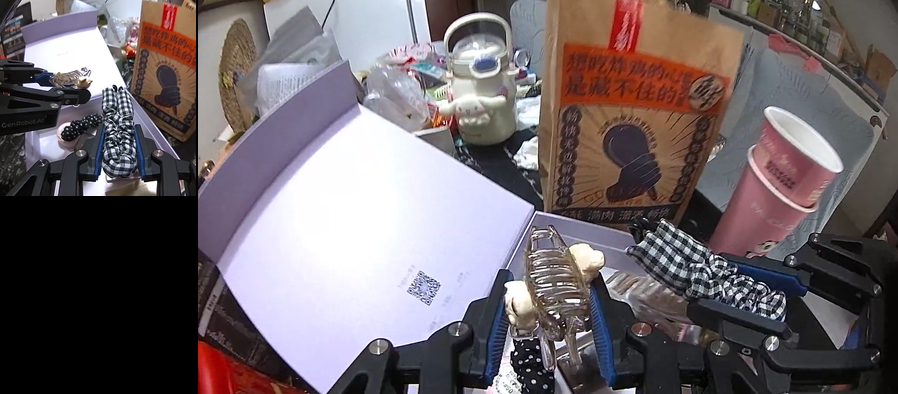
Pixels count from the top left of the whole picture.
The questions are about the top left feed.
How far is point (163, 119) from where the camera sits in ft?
0.76

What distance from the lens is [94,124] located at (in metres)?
0.25

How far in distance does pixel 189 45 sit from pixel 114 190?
22.2cm

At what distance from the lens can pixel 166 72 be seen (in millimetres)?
185

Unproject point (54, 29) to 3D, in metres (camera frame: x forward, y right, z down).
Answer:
(0.319, -0.131, -0.189)

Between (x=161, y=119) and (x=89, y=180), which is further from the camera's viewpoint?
(x=161, y=119)

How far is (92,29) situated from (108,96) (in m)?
0.29

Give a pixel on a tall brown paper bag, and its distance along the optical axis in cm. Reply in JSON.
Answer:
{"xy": [181, 67], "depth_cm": 15.8}

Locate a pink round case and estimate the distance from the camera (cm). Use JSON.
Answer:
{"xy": [68, 143], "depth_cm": 23.3}

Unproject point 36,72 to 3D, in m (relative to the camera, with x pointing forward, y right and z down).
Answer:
(0.151, -0.080, -0.032)

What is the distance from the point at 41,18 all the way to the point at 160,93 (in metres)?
0.72

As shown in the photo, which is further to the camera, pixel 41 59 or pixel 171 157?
pixel 41 59

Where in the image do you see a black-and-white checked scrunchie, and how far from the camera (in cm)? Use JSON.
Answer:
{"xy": [119, 139], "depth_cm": 10.1}

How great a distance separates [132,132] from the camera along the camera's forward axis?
0.11 meters

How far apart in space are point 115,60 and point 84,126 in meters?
0.20

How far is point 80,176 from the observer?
0.07 m

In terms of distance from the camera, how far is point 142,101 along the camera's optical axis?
25.7 centimetres

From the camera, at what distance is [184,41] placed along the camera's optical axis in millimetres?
135

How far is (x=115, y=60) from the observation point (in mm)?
345

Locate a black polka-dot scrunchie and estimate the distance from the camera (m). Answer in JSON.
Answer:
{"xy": [81, 124], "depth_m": 0.234}

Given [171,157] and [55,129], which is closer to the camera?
[171,157]
